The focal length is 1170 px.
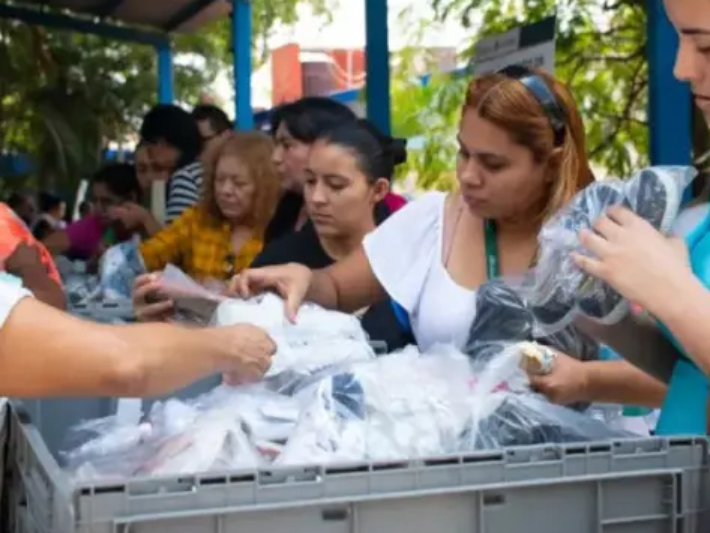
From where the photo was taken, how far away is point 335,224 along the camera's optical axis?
3.21 meters

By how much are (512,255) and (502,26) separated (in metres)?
5.29

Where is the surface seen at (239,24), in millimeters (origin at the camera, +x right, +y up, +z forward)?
(-1130, 2362, 11373)

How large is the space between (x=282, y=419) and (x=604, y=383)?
1.67ft

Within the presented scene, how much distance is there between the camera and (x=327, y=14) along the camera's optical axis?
85.9 ft

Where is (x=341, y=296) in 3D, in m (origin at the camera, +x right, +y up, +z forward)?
(-0.03, -0.06, 2.41)

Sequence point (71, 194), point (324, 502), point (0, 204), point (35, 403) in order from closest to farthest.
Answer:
1. point (324, 502)
2. point (35, 403)
3. point (0, 204)
4. point (71, 194)

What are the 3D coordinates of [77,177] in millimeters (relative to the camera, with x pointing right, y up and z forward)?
(-3836, 1225, 16173)

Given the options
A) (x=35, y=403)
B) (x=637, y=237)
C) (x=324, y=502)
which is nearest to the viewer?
(x=324, y=502)

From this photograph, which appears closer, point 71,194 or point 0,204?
point 0,204

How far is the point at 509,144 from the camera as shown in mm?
2178

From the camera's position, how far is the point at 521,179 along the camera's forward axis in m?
2.20

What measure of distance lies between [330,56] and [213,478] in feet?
111

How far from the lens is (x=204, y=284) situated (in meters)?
2.74

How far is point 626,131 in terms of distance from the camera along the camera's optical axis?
7451 mm

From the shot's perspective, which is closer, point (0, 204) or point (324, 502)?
point (324, 502)

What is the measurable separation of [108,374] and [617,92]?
22.0ft

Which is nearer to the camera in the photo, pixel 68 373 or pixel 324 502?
pixel 324 502

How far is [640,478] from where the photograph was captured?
1219 millimetres

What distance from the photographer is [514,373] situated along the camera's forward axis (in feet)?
5.02

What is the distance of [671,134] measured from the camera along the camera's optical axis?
4347 millimetres

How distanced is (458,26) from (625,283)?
6.59 metres

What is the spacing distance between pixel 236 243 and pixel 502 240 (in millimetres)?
2109
